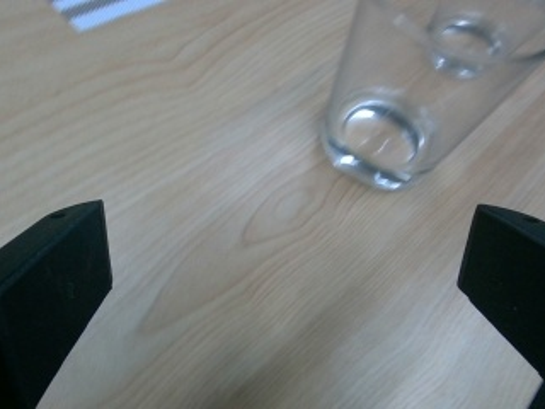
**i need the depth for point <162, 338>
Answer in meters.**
Roughly 0.143m from the viewpoint.

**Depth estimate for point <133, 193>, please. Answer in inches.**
I'd say 6.8in.

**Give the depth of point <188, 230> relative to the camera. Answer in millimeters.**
Roughly 168mm from the viewpoint.

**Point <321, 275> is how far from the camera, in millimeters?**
Close to 167mm.

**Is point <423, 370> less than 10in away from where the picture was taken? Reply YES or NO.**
YES

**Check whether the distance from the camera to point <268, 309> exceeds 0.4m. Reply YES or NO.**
NO

